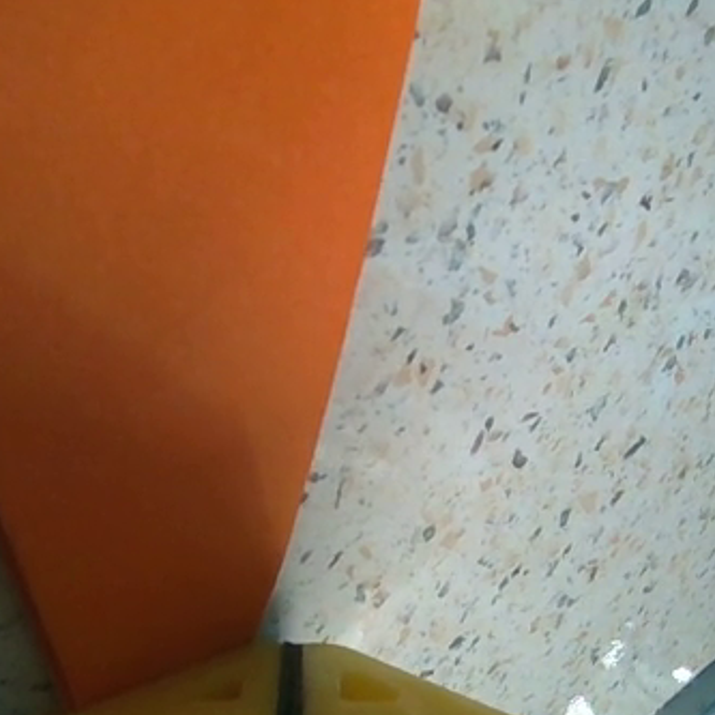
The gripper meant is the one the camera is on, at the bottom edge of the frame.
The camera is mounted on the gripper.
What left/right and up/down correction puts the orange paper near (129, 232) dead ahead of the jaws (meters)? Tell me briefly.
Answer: Roughly 0.011 m left and 0.055 m up.
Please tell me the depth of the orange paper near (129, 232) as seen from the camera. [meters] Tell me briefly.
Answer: About 0.059 m from the camera.
